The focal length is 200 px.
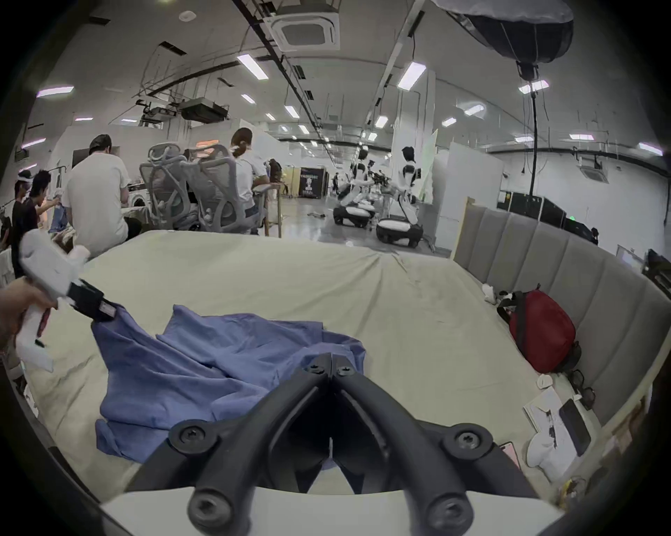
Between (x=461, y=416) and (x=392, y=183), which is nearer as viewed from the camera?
(x=461, y=416)

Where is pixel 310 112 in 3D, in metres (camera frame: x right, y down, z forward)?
(-0.993, -6.097, 6.160)

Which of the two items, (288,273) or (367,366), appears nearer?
(367,366)

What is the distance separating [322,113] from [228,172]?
762.7 cm

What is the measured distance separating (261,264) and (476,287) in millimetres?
879

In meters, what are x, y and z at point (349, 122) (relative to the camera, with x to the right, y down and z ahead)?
(0.550, -5.737, 6.455)

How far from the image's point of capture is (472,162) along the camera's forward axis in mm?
2236

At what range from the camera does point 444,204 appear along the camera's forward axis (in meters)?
2.625

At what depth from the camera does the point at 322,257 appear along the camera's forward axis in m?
0.829

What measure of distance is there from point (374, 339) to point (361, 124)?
27.496 ft

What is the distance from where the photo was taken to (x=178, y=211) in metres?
1.379

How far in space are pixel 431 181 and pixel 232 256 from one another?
11.645 feet

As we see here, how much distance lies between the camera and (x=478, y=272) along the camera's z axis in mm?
776

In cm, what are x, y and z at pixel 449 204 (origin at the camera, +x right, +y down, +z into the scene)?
(173.1, -97.3, 259.8)

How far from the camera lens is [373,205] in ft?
13.637

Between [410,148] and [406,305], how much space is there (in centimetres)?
282.8

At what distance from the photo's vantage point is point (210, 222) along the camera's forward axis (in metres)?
1.273

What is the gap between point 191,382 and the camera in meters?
0.229

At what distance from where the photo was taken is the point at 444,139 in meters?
5.412

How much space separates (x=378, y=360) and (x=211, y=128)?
808.1 cm

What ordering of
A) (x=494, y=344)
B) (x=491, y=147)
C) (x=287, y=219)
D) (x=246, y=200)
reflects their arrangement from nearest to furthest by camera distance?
(x=494, y=344) < (x=246, y=200) < (x=287, y=219) < (x=491, y=147)

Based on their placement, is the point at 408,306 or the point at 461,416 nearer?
the point at 461,416

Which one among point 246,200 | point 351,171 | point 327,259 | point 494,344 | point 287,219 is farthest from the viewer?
point 287,219
